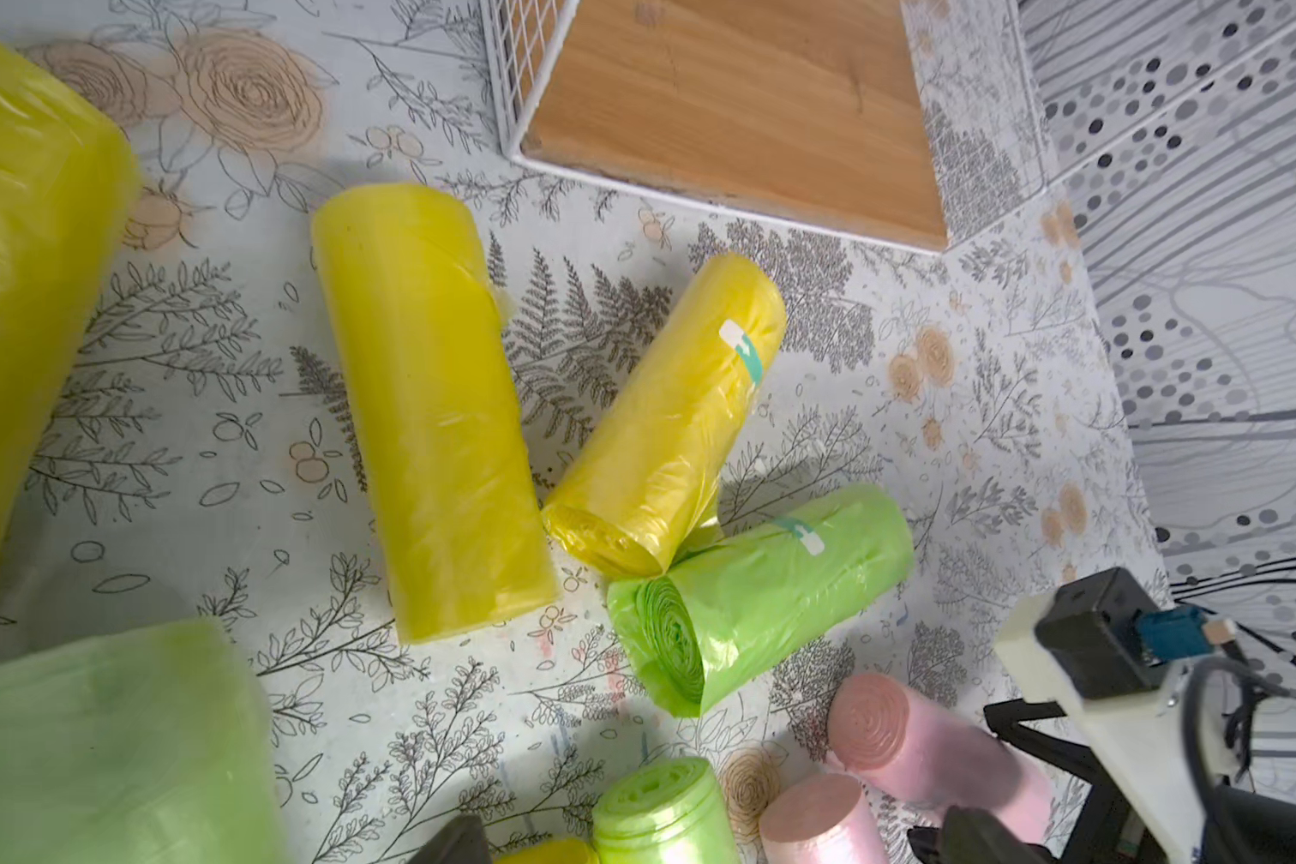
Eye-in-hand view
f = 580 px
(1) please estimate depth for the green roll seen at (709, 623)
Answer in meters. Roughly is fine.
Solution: 0.21 m
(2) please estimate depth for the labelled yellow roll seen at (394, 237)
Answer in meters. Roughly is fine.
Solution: 0.18 m
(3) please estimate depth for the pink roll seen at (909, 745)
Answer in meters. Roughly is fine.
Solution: 0.27 m
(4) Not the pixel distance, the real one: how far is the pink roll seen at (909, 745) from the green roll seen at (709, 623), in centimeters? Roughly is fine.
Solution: 13 cm
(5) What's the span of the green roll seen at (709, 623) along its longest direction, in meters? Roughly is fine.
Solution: 0.14 m
